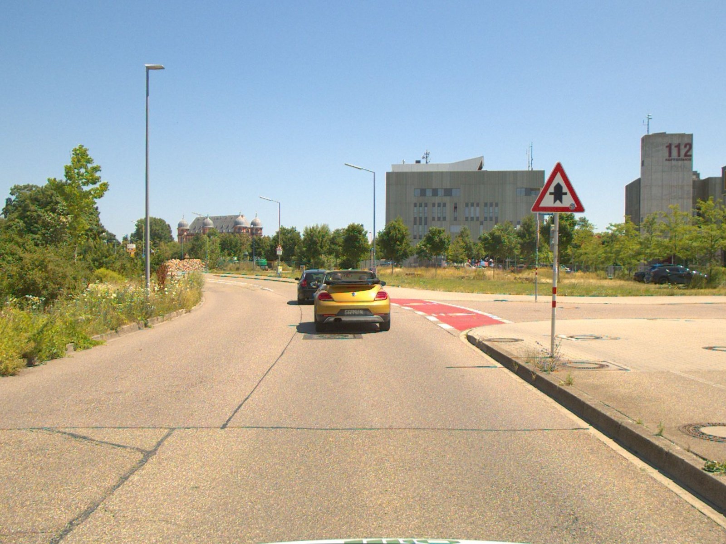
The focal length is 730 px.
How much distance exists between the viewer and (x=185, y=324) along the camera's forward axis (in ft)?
64.9

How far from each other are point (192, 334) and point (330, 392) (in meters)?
8.71

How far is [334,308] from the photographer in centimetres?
1639

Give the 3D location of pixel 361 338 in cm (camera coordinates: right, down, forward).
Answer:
(-3, 132, 1530)

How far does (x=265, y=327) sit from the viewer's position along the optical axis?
60.6 feet

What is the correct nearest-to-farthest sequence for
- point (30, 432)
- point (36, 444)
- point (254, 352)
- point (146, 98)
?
point (36, 444), point (30, 432), point (254, 352), point (146, 98)

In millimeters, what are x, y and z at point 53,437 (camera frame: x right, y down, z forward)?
(-2709, 1382, 6416)

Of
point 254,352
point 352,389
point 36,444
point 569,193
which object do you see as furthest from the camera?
point 254,352

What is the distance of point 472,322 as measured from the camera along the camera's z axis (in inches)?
761

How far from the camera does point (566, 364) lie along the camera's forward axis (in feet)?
34.1

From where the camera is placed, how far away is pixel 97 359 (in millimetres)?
12373

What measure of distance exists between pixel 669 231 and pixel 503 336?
48.4m

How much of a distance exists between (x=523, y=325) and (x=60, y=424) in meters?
12.5

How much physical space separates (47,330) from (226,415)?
671cm

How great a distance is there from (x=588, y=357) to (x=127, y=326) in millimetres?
11351

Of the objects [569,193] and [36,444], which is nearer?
[36,444]

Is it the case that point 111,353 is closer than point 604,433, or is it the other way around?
point 604,433

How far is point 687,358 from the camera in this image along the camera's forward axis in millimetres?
10717

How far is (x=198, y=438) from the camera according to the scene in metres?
6.49

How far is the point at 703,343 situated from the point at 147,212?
61.8 ft

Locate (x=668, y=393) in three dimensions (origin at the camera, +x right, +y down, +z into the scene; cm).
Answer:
(328, 125, 787)

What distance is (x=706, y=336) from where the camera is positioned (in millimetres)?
14197

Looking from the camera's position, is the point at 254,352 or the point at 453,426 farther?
the point at 254,352
